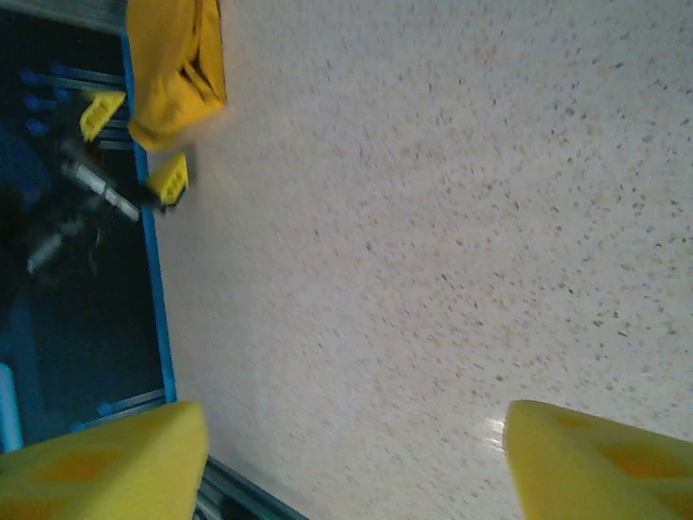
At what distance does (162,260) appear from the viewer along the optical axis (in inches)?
25.88

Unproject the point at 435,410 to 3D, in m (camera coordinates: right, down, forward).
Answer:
(0.064, 0.106, 0.307)

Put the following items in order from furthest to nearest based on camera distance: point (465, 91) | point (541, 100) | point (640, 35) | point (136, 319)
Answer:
point (136, 319)
point (465, 91)
point (541, 100)
point (640, 35)

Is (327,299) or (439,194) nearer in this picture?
(439,194)

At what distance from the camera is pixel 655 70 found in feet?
0.64

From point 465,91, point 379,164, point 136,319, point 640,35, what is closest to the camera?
point 640,35

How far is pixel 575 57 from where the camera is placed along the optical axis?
0.22 m

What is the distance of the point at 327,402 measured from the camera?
0.40 meters

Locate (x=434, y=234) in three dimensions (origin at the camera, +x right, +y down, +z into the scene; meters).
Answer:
(0.059, -0.020, 0.288)

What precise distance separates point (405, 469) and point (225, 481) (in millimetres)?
347

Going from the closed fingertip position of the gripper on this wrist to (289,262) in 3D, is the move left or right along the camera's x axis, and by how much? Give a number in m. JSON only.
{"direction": "left", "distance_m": 0.059}

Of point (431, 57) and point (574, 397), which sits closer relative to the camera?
point (574, 397)

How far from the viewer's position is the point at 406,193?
0.30 m

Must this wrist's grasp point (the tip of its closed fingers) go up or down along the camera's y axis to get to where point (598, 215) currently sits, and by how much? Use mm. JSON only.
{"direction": "up", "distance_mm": 60}

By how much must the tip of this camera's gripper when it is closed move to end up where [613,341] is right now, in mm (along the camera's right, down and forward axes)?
(137, 6, 125)

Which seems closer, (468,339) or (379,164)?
(468,339)

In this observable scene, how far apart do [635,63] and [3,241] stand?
1.724 ft

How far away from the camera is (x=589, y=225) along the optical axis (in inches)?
8.68

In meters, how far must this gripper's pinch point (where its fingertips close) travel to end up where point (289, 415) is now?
0.38

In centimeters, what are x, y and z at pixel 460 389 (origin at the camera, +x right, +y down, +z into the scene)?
(7.7, 8.6, 29.0)

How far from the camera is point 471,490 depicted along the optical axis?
292mm

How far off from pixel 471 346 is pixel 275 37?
0.33 meters

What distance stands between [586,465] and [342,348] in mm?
316

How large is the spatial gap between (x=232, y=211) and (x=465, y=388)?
1.064ft

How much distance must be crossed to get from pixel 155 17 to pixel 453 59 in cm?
43.4

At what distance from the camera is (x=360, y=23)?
317mm

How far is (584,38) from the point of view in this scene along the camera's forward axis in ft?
0.69
